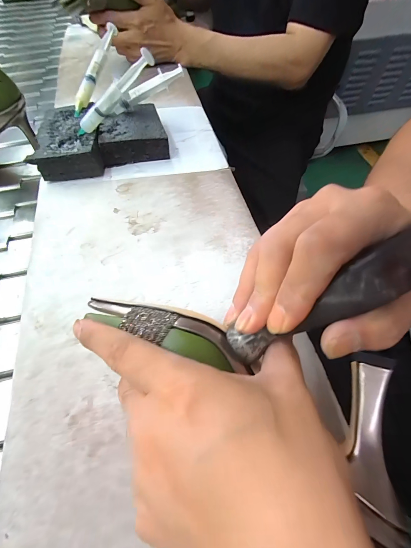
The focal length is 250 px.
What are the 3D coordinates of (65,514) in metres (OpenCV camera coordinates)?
(-0.090, 0.154, 0.162)

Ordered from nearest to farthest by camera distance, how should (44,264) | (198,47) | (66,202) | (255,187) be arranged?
1. (44,264)
2. (66,202)
3. (198,47)
4. (255,187)

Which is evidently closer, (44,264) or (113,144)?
(44,264)

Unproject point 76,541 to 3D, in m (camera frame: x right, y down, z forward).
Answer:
(-0.080, 0.165, 0.157)

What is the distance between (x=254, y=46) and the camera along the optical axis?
0.468 m

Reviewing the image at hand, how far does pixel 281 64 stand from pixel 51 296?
1.866 feet

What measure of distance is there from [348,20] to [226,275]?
24.63 inches

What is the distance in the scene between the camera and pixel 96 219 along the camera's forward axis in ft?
0.968

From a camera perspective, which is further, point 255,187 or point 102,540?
point 255,187

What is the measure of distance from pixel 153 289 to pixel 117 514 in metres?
0.165

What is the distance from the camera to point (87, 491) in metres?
0.168

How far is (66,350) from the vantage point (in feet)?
0.714

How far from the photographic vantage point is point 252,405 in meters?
0.108

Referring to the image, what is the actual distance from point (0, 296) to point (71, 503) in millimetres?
250

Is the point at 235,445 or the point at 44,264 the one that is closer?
the point at 235,445

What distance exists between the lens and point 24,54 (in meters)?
0.726

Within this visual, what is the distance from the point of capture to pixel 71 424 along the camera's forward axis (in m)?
0.189

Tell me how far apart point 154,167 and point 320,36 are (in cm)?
41.5

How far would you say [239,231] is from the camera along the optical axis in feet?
0.932

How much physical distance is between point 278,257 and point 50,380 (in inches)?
7.99

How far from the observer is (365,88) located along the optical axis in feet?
3.879

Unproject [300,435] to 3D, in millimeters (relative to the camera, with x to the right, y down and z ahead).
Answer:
(39, 66, 104)

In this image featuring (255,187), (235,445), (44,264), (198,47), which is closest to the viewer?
(235,445)
